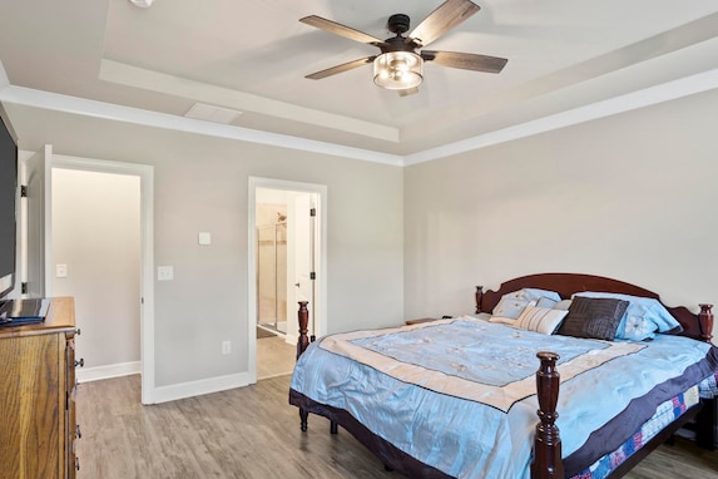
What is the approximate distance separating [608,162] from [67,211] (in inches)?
206

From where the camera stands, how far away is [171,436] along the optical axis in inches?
126

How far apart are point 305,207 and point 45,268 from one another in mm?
2974

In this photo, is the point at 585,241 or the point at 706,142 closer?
the point at 706,142

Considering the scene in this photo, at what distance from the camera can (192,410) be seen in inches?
145

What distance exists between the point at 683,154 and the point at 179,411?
452cm

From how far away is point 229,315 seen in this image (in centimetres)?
428

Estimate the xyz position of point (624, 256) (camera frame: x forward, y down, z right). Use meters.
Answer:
(3.47, 0.14, 2.19)

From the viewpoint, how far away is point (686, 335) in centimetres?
305

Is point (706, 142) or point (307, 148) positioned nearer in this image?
point (706, 142)

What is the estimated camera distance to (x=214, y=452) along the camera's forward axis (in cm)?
296

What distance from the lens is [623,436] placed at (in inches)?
77.4

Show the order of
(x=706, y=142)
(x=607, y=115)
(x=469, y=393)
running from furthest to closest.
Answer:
(x=607, y=115) → (x=706, y=142) → (x=469, y=393)

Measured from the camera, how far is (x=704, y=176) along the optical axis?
3043mm

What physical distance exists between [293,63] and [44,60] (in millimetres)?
1614

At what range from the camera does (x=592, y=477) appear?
6.09ft

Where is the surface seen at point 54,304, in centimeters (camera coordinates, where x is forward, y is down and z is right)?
(196, 29, -138)

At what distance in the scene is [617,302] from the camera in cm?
319

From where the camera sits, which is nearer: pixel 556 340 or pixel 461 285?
pixel 556 340

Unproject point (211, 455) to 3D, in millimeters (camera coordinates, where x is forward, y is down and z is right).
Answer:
(2910, 1462, -999)

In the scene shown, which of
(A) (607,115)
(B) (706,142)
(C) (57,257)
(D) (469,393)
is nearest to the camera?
(D) (469,393)

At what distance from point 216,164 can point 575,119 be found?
3405 millimetres

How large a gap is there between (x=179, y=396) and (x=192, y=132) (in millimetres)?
2469
